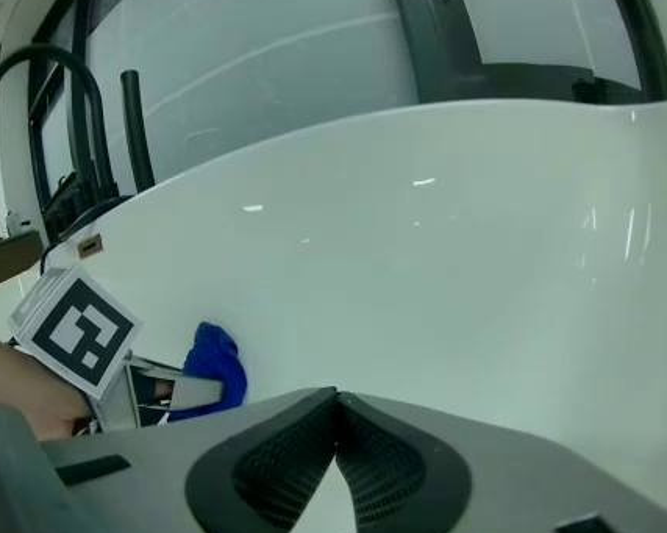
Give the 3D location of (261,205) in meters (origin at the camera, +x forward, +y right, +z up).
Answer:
(0.209, -0.066, 0.056)

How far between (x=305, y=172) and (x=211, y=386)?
0.218 meters

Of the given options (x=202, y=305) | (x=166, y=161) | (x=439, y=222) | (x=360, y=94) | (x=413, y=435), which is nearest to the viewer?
(x=413, y=435)

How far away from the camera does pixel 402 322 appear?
19.3cm

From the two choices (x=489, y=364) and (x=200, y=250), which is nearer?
(x=489, y=364)

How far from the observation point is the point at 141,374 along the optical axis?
5.91 inches

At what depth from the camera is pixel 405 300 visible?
0.190 metres

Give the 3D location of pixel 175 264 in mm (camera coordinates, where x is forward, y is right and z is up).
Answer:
(249, -184, 3)

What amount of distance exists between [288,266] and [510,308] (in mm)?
198

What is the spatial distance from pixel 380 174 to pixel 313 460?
0.616 feet

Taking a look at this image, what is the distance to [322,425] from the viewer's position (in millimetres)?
85

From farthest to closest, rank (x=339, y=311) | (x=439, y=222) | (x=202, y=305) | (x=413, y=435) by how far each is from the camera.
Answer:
(x=202, y=305), (x=339, y=311), (x=439, y=222), (x=413, y=435)

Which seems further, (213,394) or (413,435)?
(213,394)

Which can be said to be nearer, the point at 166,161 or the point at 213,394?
the point at 213,394

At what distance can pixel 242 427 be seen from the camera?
6.5cm

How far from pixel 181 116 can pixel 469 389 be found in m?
1.105

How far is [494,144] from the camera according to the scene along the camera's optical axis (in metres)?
0.150

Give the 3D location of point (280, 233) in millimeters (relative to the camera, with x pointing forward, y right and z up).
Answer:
(209, -48, 30)

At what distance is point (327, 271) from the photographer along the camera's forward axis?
0.666 ft

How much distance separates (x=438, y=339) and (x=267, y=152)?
0.225 metres

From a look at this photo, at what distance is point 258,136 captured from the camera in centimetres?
69.2

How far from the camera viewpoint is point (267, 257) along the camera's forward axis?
21.6 centimetres

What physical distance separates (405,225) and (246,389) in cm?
23.6
